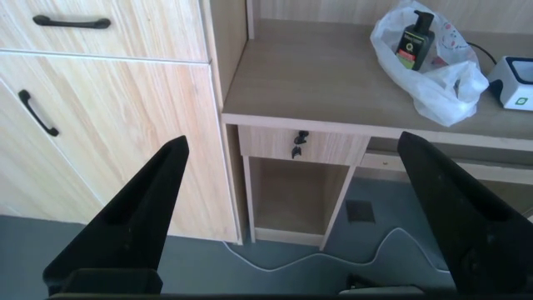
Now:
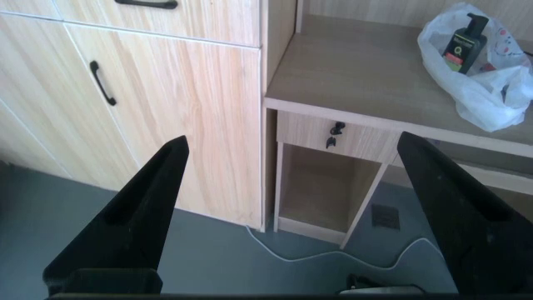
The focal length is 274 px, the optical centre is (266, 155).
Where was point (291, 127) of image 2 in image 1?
[254, 141]
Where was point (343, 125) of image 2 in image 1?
[307, 133]
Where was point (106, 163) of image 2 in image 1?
[59, 196]
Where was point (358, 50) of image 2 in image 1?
[314, 53]
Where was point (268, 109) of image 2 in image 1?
[228, 125]
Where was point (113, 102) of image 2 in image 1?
[55, 133]
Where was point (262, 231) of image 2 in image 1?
[240, 244]
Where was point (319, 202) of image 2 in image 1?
[294, 207]
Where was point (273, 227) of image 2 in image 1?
[251, 239]
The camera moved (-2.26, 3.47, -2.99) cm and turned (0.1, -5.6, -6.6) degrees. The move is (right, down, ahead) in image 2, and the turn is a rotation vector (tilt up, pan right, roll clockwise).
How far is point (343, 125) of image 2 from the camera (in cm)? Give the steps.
Match in image 1: (307, 133)
Lens distortion: small
With the camera's turn undone = (307, 133) rotated by (-0.1, 5.6, 6.6) degrees = (337, 140)
Disparity in y = 140 − 125 = 15 px
Pixels from centre = 140 − 155 = -15 px
Depth = (focal length × move down − pixels from centre × move ahead) / disparity = (274 × 3.47 − (-15) × (-2.99)) / 15 = (950.78 − 44.85) / 15 = 905.93 / 15 = 60.4 cm
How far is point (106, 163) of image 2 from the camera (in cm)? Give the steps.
Match in image 1: (59, 196)
Lens distortion: small
With the camera's turn undone = (59, 196) rotated by (-0.1, 5.6, 6.6) degrees = (95, 173)
Disparity in x = 95 − 106 = -11 px
Pixels from centre = 95 − 266 = -171 px
Depth = (focal length × move right − pixels from centre × move ahead) / disparity = (274 × (-2.26) − (-171) × (-2.99)) / (-11) = (-619.24 − 511.29) / (-11) = -1130.53 / (-11) = 102.8 cm
